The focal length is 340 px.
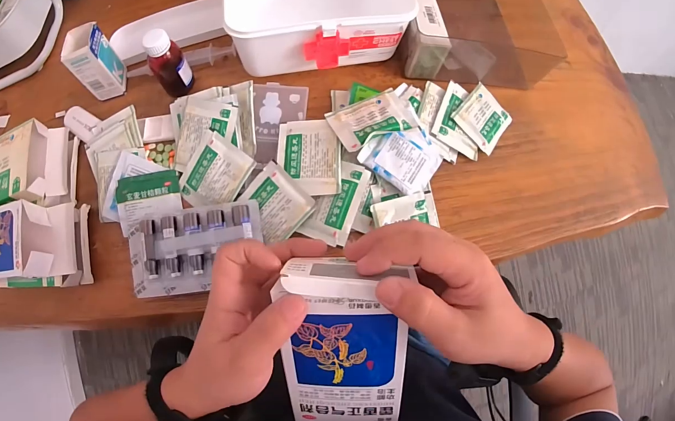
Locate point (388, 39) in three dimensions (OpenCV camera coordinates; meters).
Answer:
(0.059, -0.195, 0.353)

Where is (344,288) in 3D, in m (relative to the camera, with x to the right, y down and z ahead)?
(0.004, 0.047, 0.204)

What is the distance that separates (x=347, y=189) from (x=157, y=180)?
216mm

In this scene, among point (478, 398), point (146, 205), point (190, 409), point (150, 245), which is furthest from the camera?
point (478, 398)

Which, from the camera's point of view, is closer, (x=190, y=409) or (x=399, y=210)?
(x=190, y=409)

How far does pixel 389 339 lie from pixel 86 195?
390mm

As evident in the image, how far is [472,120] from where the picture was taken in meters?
0.396

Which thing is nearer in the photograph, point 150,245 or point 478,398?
point 150,245

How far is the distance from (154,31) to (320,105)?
0.215 m

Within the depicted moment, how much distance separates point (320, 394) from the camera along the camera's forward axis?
23.7 cm

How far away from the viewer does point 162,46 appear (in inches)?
11.88

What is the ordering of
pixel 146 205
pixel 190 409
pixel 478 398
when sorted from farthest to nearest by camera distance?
pixel 478 398
pixel 146 205
pixel 190 409

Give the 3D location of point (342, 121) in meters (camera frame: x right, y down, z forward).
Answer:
(0.006, -0.096, 0.362)

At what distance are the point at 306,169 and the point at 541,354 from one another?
0.284 m

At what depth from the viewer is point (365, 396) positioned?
0.234 m

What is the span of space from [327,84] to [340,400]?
0.352 m

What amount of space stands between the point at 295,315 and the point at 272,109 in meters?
0.258

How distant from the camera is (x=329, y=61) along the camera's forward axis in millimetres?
355

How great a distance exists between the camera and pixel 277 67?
36.1cm

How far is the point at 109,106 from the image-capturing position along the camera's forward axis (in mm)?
381

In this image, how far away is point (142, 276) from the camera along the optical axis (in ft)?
1.052

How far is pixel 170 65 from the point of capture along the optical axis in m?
0.331
